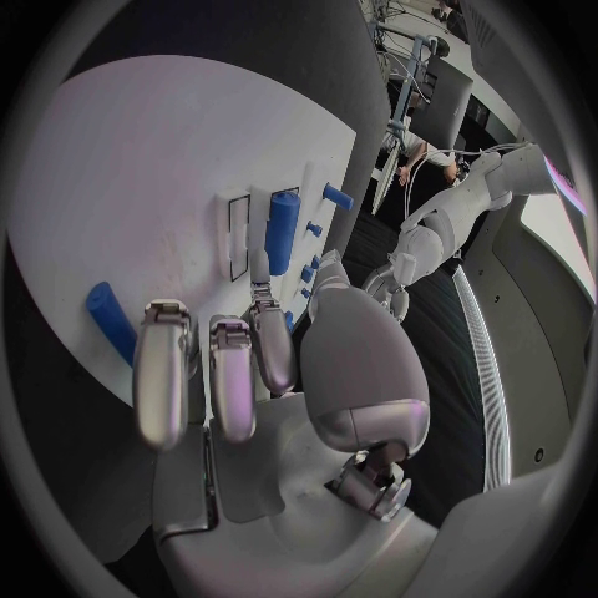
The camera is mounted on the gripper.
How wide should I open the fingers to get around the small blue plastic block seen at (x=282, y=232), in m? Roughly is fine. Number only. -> 0.02
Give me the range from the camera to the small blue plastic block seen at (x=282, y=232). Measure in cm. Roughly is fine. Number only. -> 13
